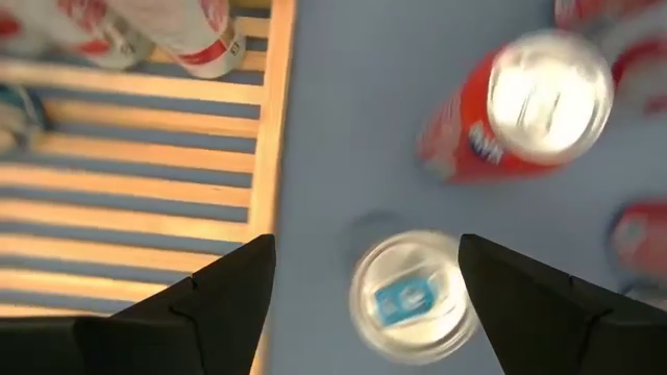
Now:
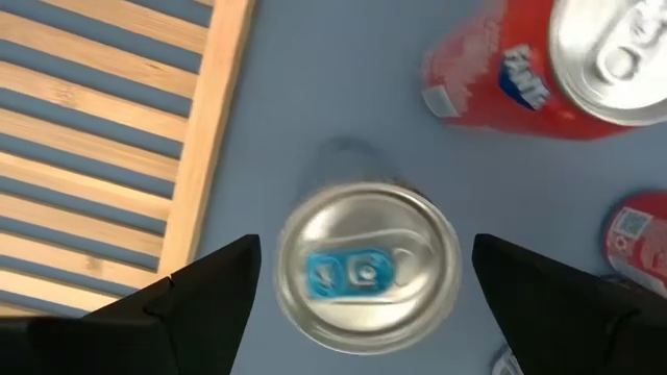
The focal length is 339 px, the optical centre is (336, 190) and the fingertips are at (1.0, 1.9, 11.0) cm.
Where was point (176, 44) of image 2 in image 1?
[232, 170]
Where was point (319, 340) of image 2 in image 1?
[399, 359]
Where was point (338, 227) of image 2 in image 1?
[389, 269]
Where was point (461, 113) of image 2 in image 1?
[455, 173]
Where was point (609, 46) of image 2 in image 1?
[528, 112]
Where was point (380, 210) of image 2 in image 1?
[412, 252]
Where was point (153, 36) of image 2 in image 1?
[215, 168]
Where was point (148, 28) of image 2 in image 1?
[211, 163]
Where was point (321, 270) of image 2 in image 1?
[385, 302]
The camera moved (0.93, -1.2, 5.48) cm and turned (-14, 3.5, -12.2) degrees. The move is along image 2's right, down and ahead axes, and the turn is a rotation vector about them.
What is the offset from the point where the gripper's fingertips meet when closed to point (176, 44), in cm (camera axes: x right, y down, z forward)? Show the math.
Match in image 1: (232, 170)
Lens distortion: small
Corrected for the turn = (232, 170) rotated by (14, -3.5, 12.2) degrees = (219, 57)
Shift in x = 219 - 176 = 43 px
Pixels from centre = 219 - 336 = -117 px
Depth = (focal length · move right - pixels from centre · move ahead) / shift = (339 · 0.93 - (-117) · 5.48) / 43 = (315.27 - (-641.16)) / 43 = 956.43 / 43 = 22.2 cm
Right of the camera ≈ -10.6 cm
Down from the camera ≈ -9.7 cm
From the fingertips = (right, down, depth) - fingertips = (-10.6, -9.7, 22.2) - (1.0, 1.9, 11.0) = (-11.6, -11.6, 11.2) cm
Between the fingers? no
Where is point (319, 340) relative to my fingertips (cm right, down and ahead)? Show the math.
Match in image 1: (399, 359)
Lens distortion: small
Corrected for the turn = (399, 359) rotated by (14, -3.5, 12.2) degrees = (348, 271)
Shift in y = 271 - 340 = -69 px
Pixels from centre = 271 - 190 = 81 px
Depth = (focal length · move down - pixels from centre · move ahead) / shift = (339 · (-1.2) - 81 · 5.48) / (-69) = (-406.8 - 443.88) / (-69) = -850.68 / (-69) = 12.3 cm
Right of the camera = (x - centre x) · depth / focal length = (319 - 336) · 12.3 / 339 = -0.6 cm
Down from the camera = (y - centre y) · depth / focal length = (340 - 190) · 12.3 / 339 = 5.4 cm
From the fingertips = (right, down, depth) - fingertips = (-0.6, 5.4, 12.3) - (1.0, 1.9, 11.0) = (-1.6, 3.5, 1.3) cm
Between the fingers? no
